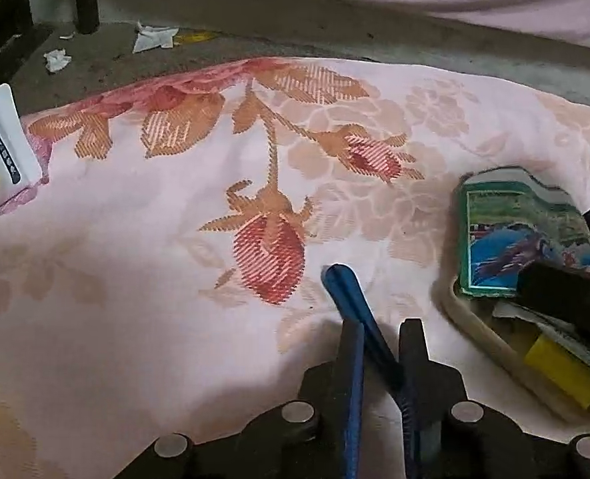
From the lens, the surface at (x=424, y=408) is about 78mm away.
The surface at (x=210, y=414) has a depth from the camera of 95mm.
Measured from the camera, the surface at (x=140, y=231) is 127mm away.
